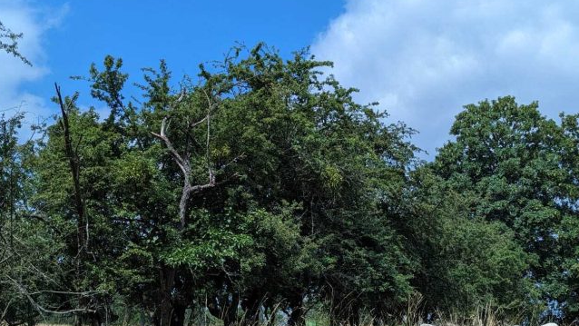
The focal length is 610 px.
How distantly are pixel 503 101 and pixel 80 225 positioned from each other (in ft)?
73.7

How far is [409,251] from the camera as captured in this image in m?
16.9

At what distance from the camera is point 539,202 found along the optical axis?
82.4 ft

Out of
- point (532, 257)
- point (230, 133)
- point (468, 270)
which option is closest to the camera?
point (230, 133)

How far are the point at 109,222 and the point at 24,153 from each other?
2836 millimetres

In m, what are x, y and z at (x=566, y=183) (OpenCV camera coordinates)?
(11.94, 0.89, 25.44)

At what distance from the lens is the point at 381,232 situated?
15.4 meters

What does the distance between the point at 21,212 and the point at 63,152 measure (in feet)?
10.8

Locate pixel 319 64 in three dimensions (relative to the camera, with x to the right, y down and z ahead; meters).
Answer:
(0.84, -2.65, 16.68)

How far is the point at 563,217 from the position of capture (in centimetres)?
2505

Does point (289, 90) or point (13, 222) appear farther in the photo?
point (289, 90)

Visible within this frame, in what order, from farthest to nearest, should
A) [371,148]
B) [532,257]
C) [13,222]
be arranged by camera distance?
1. [532,257]
2. [371,148]
3. [13,222]

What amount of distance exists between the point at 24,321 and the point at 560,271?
22.2m

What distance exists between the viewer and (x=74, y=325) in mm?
10902

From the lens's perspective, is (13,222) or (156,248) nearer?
(13,222)

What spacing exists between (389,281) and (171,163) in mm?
6165

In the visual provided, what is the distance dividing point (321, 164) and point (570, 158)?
17.3 meters

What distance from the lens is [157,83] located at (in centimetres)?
1401

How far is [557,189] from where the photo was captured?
25.7m

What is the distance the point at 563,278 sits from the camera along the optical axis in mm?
24947

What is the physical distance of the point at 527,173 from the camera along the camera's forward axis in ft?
84.0

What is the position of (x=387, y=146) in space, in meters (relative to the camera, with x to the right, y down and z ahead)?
(2.95, -0.49, 18.37)

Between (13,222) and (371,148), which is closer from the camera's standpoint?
(13,222)
